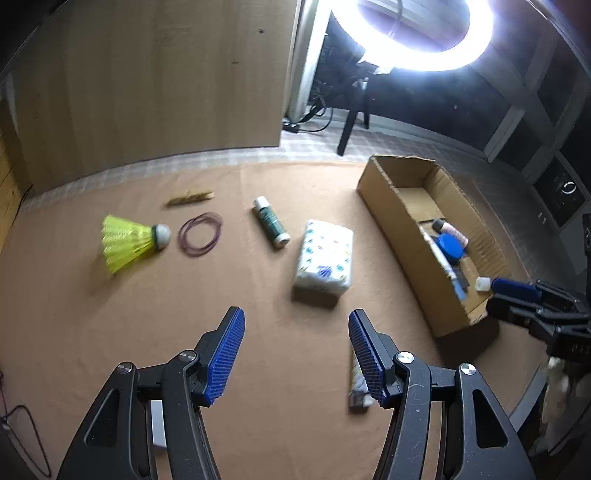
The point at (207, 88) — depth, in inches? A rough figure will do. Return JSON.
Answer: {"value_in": 10}
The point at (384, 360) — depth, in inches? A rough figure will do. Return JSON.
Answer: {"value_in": 3}
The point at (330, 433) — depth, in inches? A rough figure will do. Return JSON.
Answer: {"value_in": 6}
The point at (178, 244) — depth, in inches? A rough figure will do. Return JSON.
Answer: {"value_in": 9}
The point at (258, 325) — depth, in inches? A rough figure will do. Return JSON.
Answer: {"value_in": 8}
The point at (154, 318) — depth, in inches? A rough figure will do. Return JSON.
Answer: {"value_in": 7}
